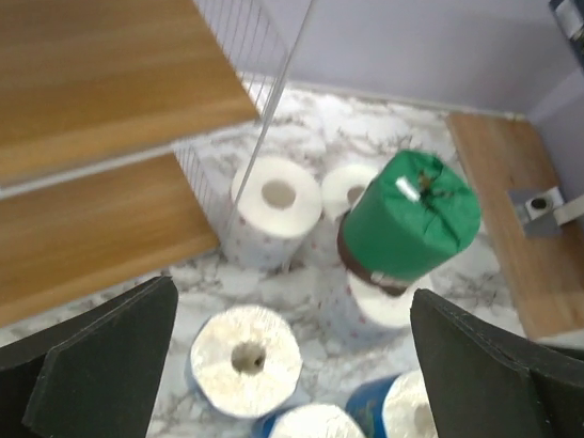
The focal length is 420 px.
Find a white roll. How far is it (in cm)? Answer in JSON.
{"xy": [281, 202], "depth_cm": 49.0}
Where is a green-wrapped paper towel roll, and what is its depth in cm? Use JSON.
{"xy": [415, 216], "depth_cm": 38.7}
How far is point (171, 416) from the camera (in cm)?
46.1
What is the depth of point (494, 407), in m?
0.082
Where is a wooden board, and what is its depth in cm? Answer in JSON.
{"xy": [43, 248], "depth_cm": 47.3}
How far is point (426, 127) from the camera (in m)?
0.792
